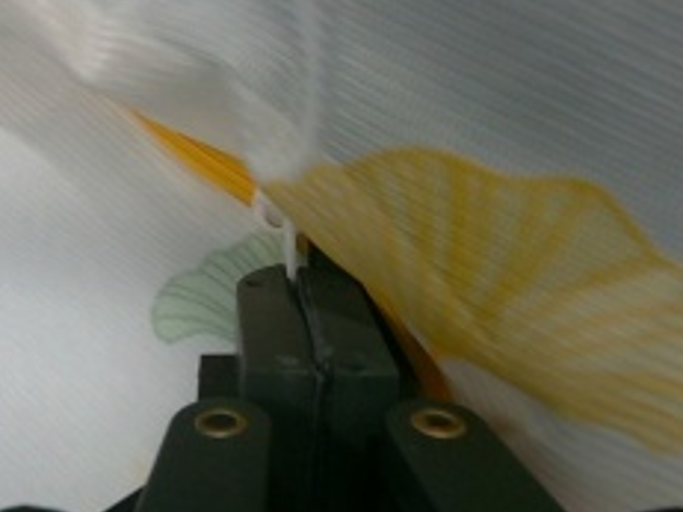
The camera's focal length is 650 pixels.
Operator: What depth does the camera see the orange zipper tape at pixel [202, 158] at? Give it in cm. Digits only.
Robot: 10.3
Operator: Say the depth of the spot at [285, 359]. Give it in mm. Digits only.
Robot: 77
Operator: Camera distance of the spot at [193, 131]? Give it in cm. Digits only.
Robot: 9.8
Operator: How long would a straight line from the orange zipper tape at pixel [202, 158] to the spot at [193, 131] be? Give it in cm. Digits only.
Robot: 0.5
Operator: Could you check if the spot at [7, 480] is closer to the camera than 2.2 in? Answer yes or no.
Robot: No
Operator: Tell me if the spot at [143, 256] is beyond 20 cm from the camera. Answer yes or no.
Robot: No
